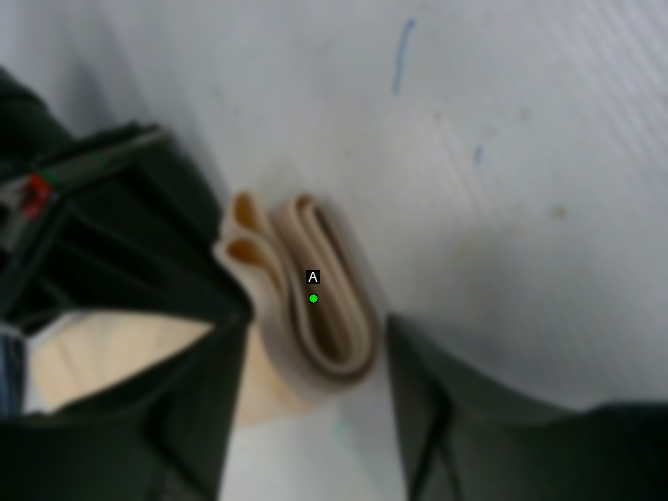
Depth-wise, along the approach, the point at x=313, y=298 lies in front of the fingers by 0.011 m.
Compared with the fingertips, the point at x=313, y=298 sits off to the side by 0.002 m left.
